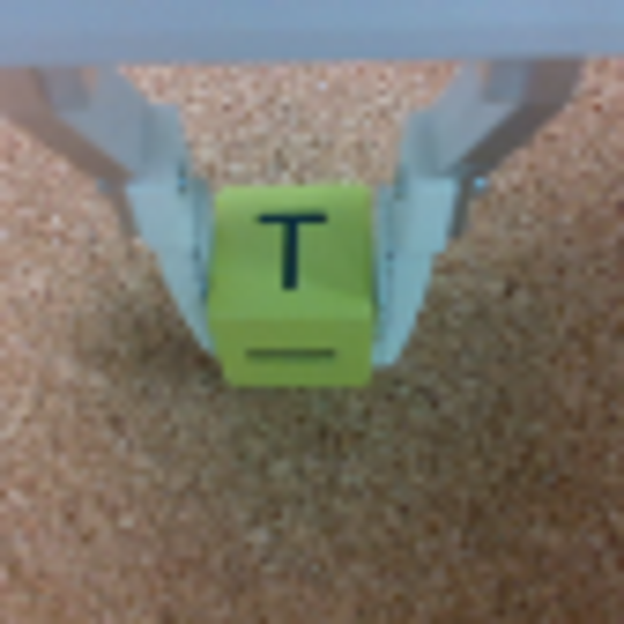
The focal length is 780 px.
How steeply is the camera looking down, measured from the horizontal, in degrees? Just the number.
60
